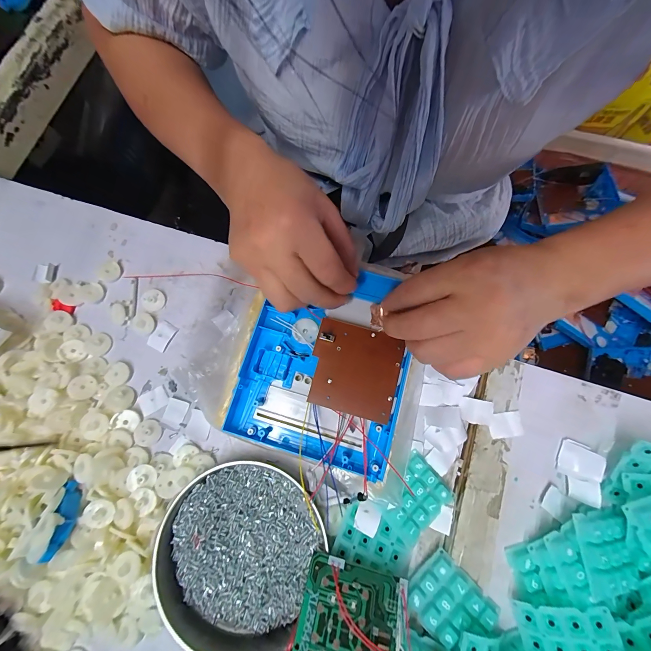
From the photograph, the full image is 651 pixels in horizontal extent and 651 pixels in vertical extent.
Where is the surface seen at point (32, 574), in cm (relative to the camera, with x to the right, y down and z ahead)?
(-23.1, 19.6, 22.9)

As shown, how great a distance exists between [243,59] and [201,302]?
20.5 cm

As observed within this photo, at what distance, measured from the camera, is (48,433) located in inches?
10.32

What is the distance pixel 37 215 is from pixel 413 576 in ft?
1.77

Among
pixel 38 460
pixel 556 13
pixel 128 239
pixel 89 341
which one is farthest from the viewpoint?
pixel 128 239

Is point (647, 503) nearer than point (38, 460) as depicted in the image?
Yes

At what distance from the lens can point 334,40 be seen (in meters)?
0.18

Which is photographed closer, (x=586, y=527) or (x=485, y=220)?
(x=586, y=527)

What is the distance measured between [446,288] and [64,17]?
0.62 m

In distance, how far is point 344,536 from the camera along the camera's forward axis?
237 mm

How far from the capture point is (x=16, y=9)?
0.41 metres

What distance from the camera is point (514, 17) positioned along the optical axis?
0.489 ft

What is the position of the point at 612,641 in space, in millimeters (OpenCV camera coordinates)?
(187, 205, 189)

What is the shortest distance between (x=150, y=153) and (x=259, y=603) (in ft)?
3.17

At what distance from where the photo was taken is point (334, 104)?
207 millimetres

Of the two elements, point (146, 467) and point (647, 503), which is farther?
point (146, 467)

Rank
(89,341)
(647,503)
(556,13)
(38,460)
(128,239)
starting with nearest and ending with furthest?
(556,13)
(647,503)
(38,460)
(89,341)
(128,239)

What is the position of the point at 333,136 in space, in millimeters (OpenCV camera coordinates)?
(6, -149, 229)

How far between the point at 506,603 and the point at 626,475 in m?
0.13

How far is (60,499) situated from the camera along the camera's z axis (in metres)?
0.24

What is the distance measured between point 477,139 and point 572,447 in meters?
0.26

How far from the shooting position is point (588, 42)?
0.505 ft

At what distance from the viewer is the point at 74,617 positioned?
23.5cm
